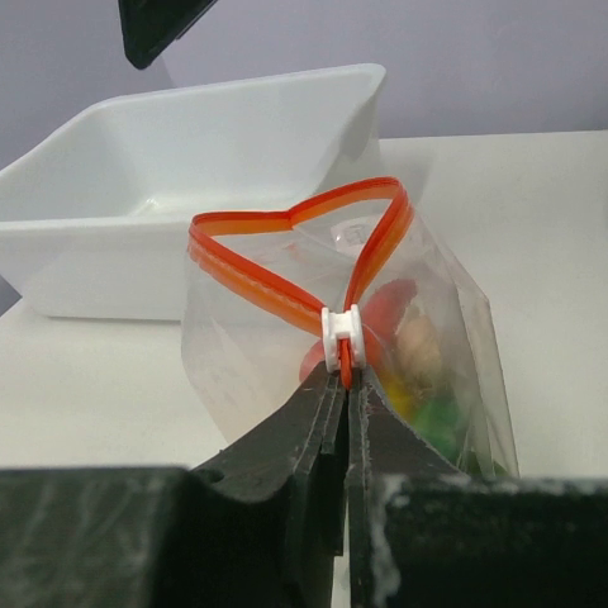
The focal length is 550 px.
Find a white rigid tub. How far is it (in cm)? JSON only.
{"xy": [246, 145], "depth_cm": 70.9}
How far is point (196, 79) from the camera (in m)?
0.920
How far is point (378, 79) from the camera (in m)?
0.582
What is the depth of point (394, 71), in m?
0.798
